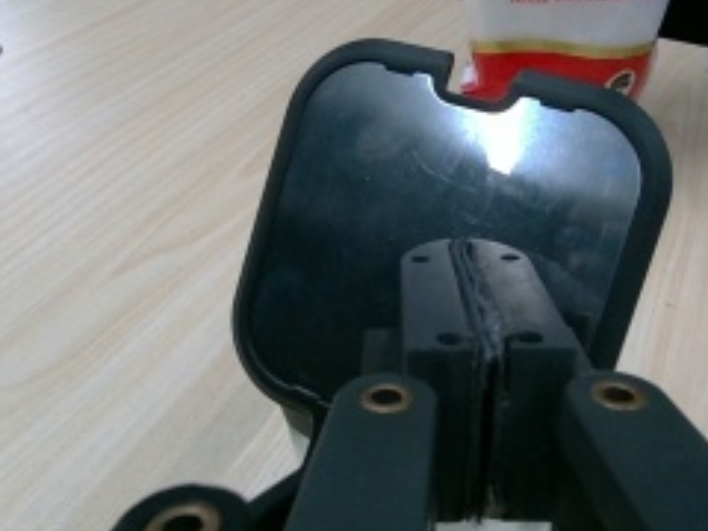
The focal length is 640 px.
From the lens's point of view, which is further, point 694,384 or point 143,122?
point 143,122

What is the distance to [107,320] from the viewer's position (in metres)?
0.269

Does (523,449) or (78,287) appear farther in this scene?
(78,287)

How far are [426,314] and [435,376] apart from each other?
0.011 metres

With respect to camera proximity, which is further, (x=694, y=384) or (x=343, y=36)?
(x=343, y=36)

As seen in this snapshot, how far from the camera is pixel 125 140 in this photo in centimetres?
36.6

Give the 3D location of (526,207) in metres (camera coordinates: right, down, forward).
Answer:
(0.033, -0.011, 0.118)

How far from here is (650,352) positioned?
0.787 ft

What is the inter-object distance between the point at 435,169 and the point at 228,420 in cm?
14.4

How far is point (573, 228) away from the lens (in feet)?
0.377

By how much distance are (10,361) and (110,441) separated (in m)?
0.060

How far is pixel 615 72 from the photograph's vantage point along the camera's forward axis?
0.299 metres

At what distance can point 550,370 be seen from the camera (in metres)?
0.078

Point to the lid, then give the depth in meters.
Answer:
[455,210], 0.123 meters

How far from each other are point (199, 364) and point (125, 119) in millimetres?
195

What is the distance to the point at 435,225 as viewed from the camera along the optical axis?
124 millimetres

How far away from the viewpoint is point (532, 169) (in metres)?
0.118

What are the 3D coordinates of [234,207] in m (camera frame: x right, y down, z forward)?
(-0.058, -0.028, 0.318)
